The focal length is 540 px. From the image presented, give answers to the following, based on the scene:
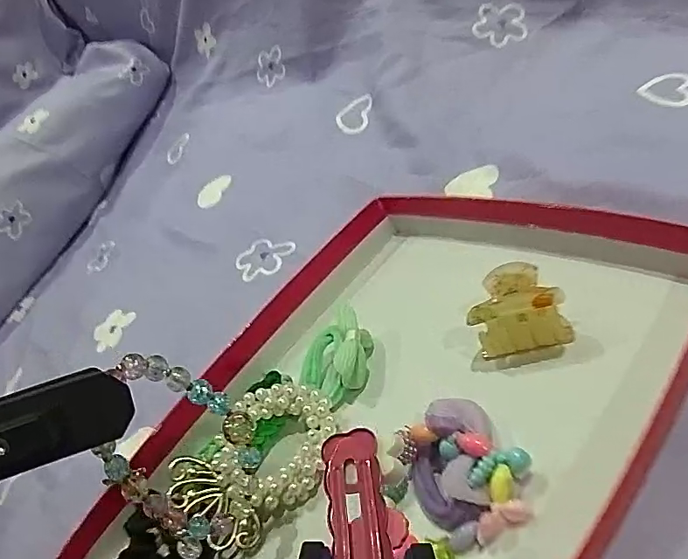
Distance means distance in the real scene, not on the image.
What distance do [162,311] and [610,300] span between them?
0.301m

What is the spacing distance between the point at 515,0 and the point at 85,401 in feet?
1.320

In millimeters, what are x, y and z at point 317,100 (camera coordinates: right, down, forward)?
(-24, -165, 472)

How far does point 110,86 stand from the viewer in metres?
0.629

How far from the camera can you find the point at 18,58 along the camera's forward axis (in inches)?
28.33

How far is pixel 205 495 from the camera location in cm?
21.9

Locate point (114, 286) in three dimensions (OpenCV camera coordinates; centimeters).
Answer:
(-20.7, -0.2, 45.9)

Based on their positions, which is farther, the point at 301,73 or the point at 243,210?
the point at 301,73

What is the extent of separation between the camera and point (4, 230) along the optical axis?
1.785 ft

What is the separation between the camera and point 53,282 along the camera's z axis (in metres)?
0.557

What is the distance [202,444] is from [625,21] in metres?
0.399

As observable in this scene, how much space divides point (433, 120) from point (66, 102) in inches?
19.38

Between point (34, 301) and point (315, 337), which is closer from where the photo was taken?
point (315, 337)

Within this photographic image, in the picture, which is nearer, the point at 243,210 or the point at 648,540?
the point at 648,540

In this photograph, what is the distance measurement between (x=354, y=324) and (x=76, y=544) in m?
0.187

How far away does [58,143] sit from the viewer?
589mm

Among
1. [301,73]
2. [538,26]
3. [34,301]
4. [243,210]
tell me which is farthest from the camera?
[34,301]

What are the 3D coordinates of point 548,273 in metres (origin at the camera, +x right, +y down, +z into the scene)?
(0.099, -0.006, 0.251)

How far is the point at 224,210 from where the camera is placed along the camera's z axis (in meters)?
0.445

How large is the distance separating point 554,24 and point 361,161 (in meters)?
0.185

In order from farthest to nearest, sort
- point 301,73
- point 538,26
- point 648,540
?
point 301,73
point 538,26
point 648,540

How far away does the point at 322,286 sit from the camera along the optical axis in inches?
12.49

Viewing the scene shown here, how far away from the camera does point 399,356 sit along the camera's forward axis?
25.7 cm
